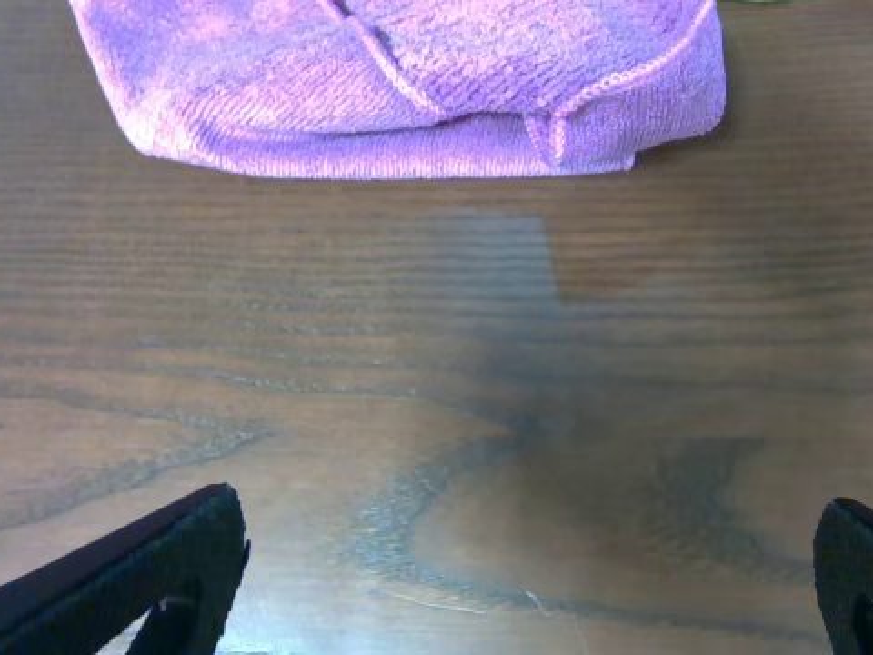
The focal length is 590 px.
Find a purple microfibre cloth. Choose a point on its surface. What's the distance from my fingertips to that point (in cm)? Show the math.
Where the fingertips would meet: pixel (524, 541), depth: about 9.5 cm
Purple microfibre cloth: pixel (359, 90), depth: about 18.5 cm
Forward = object depth - fingertip depth = 18.5 - 9.5 = 9.0 cm
Right of the fingertips: about -5.2 cm
Down from the fingertips: about -10.9 cm
Total distance = sqrt(forward^2 + right^2 + down^2) = sqrt(9.0^2 + (-5.2)^2 + (-10.9)^2) = 15.1 cm
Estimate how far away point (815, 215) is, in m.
0.209
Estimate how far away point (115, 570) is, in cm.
6.7
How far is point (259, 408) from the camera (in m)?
0.190
